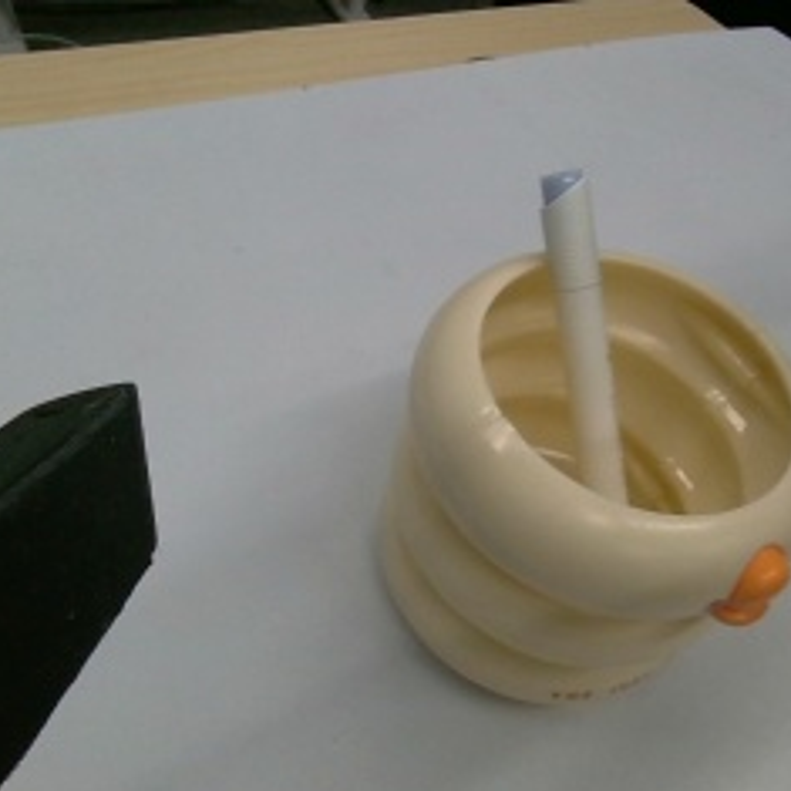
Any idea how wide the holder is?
roughly 3.8in
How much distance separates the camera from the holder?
About 6.0in from the camera.
